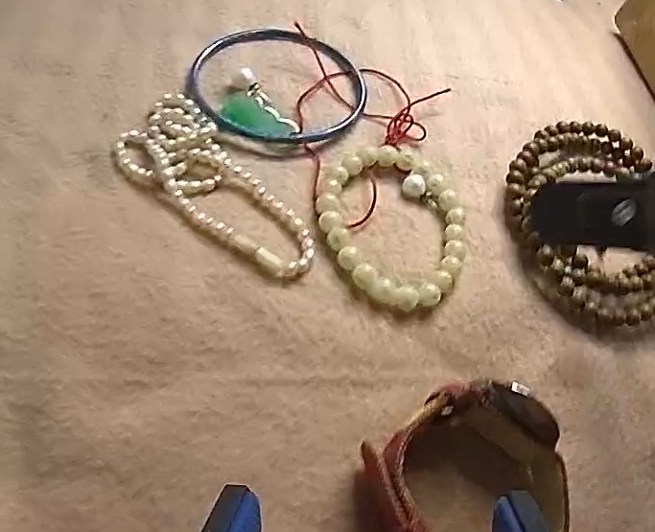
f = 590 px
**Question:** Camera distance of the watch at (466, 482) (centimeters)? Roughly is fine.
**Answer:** 16 centimeters

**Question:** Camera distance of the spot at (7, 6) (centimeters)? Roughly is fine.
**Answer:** 24 centimeters

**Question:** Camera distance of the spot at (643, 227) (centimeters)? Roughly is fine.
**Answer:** 13 centimeters

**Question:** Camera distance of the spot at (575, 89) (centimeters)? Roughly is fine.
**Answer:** 27 centimeters

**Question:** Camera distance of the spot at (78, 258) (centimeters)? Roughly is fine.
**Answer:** 18 centimeters

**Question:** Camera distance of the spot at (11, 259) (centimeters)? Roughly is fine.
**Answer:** 17 centimeters

